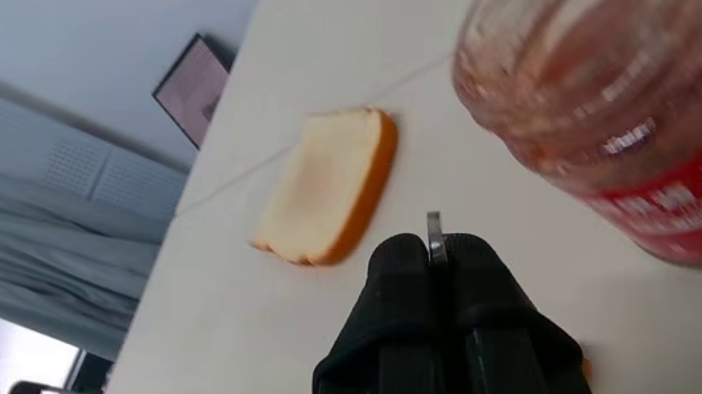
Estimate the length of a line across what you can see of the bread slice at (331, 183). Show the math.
Actual size ≈ 10.4 cm
Opposite edges: (296, 262), (365, 108)
Size in the image = √((365 − 296)² + (262 − 108)²) = 169 px
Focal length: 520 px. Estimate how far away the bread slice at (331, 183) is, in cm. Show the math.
Distance from the camera = focal length × actual size ÷ size in the image = 520 × 10.4 ÷ 169 = 32.0 cm
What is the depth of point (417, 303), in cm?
6.9
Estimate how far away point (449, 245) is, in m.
0.09
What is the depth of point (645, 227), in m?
0.12
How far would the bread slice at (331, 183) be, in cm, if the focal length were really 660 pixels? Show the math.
Distance from the camera = focal length × actual size ÷ size in the image = 660 × 10.4 ÷ 169 = 40.6 cm
